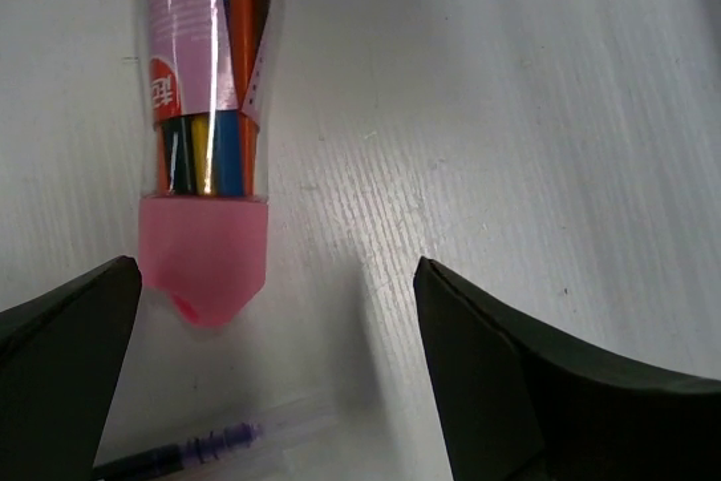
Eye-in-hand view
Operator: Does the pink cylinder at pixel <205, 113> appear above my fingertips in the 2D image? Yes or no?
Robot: Yes
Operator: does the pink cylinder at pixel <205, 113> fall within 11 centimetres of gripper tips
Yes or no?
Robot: Yes
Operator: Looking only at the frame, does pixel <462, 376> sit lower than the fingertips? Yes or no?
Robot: Yes
